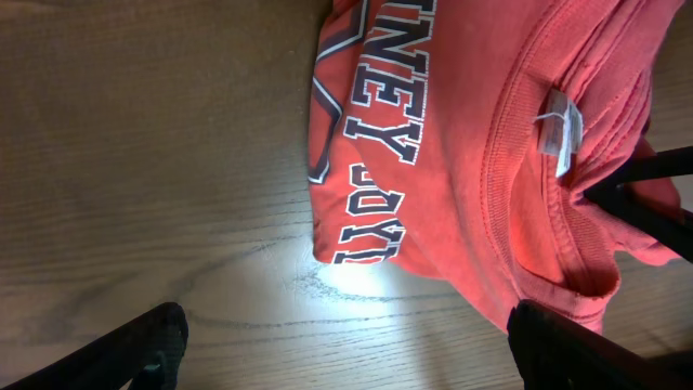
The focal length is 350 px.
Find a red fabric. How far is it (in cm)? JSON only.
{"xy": [441, 199], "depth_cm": 20.8}
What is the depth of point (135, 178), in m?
0.247
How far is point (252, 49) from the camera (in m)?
0.230
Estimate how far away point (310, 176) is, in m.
0.248
